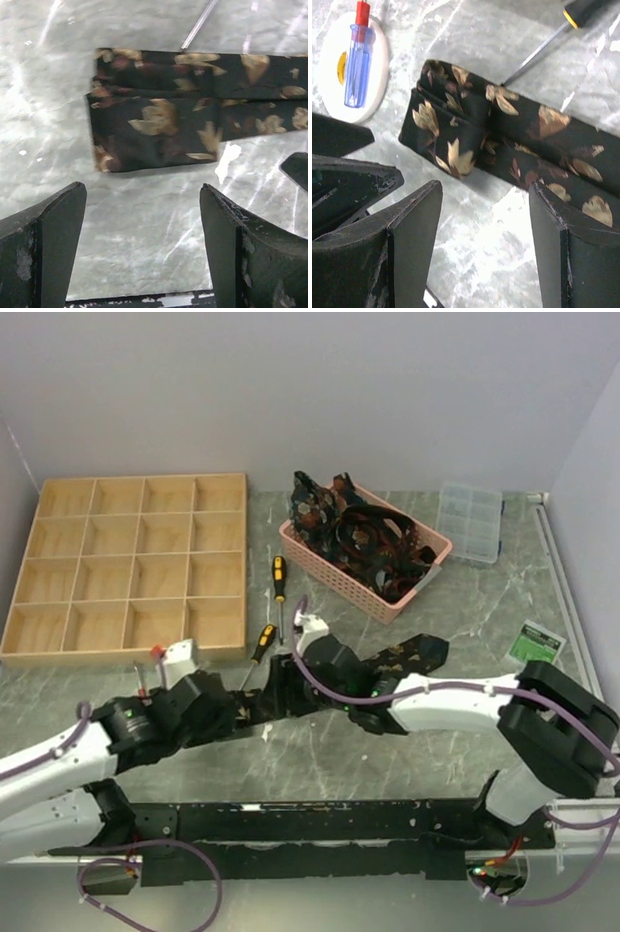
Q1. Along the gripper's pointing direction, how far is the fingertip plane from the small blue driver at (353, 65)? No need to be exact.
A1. roughly 16 cm

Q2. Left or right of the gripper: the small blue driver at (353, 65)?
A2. left

